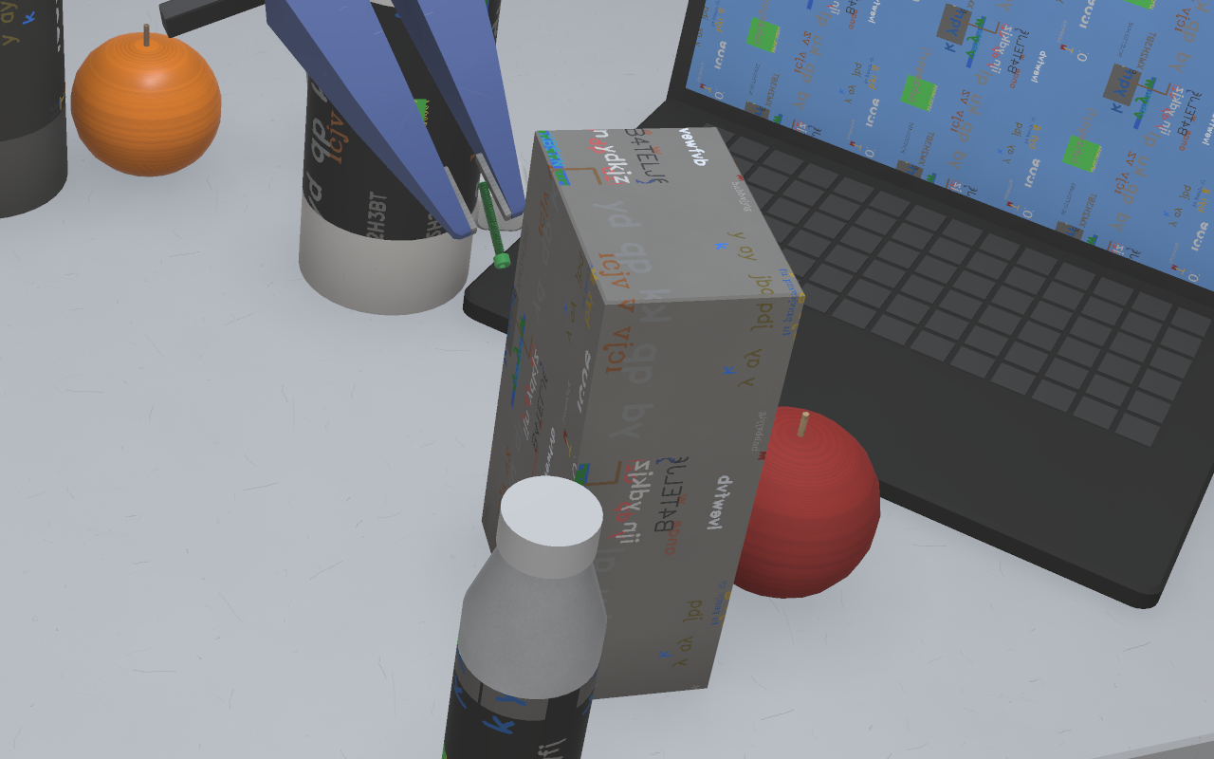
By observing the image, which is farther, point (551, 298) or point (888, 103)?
point (888, 103)

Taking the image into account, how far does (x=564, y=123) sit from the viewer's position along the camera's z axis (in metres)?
1.02

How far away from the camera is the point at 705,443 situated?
25.57 inches

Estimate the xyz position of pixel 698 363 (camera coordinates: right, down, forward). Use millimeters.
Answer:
(28, -5, 626)

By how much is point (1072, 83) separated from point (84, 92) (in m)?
0.45

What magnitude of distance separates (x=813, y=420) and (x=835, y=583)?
6.2cm

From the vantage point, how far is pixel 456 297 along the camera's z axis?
2.927ft

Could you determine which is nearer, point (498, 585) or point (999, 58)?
point (498, 585)

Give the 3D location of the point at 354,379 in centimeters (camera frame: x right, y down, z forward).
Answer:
(-10.5, 0.0, 83.9)

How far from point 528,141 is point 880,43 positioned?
0.18 metres

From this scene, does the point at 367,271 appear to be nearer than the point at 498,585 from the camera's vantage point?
No

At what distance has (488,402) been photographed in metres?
0.84

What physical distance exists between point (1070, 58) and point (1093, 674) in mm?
307

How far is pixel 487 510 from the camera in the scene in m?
0.77

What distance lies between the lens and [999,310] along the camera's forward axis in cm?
92.0

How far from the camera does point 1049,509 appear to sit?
81.7 centimetres

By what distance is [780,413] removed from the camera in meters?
0.76
